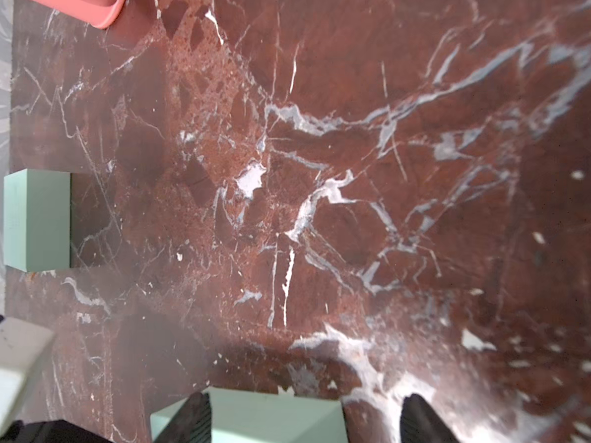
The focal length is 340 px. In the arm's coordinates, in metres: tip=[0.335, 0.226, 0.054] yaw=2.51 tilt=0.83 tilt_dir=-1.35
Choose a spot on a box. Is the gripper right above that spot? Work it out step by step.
Box: pixel (275, 442)
Going straight down, the gripper lands at: (378, 361)
Error right in the image: about -0.020 m
Error up in the image: about -0.021 m
Image right, in the arm's axes = (cos(yaw), sin(yaw)) = (cos(2.51), sin(2.51)) = (-0.807, 0.590)
Image up, in the arm's axes = (-sin(yaw), cos(yaw)) = (-0.590, -0.807)
Move = error right * image right + error up * image up = -0.020 * (-0.807, 0.590) + (-0.021) * (-0.590, -0.807) = (0.029, 0.005) m
Goal = tip + move = (0.335, 0.226) + (0.029, 0.005) = (0.364, 0.231) m
Distance to move = sqrt(0.029^2 + 0.005^2) = 0.029 m
Lined up (within 0.02 m)? 0.029 >= 0.02, so no
